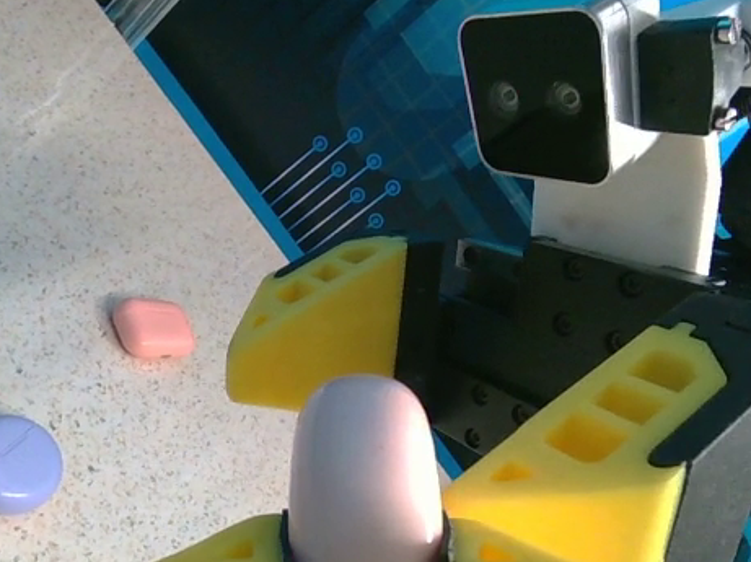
[request] In the photo, is the purple case seen at (7, 463) right or left of the pale pink charging case seen at (153, 329)?
[reply] left
[request] which direction in depth does the purple case seen at (7, 463) travel to get to the pale pink charging case seen at (153, 329): farther from the camera or closer to it?
[reply] farther
[request] is the pale pink charging case seen at (153, 329) too wide for a gripper opening of 10 cm?
[reply] no
[request] Moving the pale pink charging case seen at (153, 329) toward the purple case seen at (7, 463): up or down, as seen in the picture?
[reply] down
